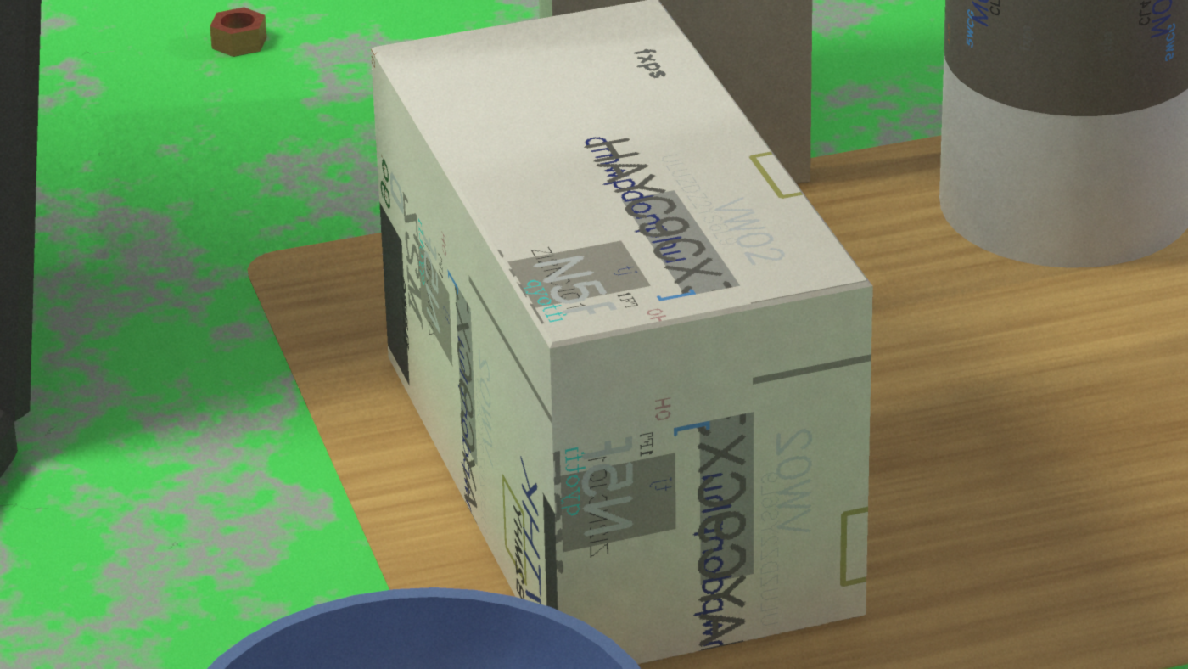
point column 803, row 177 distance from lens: 937 millimeters
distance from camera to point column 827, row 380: 757 millimeters
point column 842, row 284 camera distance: 748 millimeters
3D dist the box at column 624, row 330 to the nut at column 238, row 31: 287 millimeters
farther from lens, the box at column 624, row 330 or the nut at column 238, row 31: The nut
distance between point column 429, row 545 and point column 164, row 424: 77 millimeters
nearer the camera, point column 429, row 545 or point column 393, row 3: Point column 429, row 545
